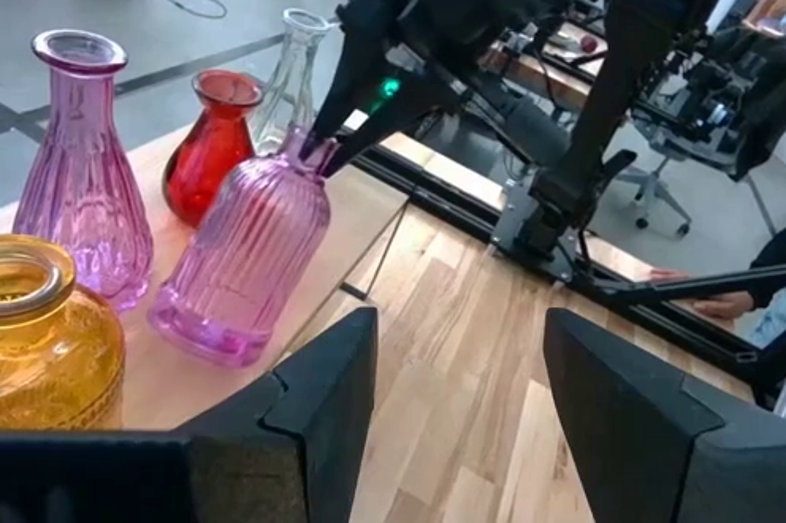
1. If a curtain were drawn across the photo starting from the right edge, would the tall fluted pink vase near [230, 284] be hidden before the centre is?
No.
2. Which of the tall fluted pink vase near [230, 284] or the red vase near [216, 148] survives longer if the picture is cropped downward from its top?
The tall fluted pink vase.
3. If a vertical line through the gripper splits the frame and I delete the piece lacking the tall fluted pink vase near [230, 284], is it the left or right piece that gets deleted?
Right.
4. If the image centre were the origin and the x-axis pointed left, would the red vase near [216, 148]'s x value be positive or negative?
Positive.
5. Which way does the red vase near [216, 148] travel if it's shoved inward, toward the photo's middle, right or left?
Right.
6. Compared with the right side of the image, does the left side show less or more of the yellow vase near [15, 333]?
More.
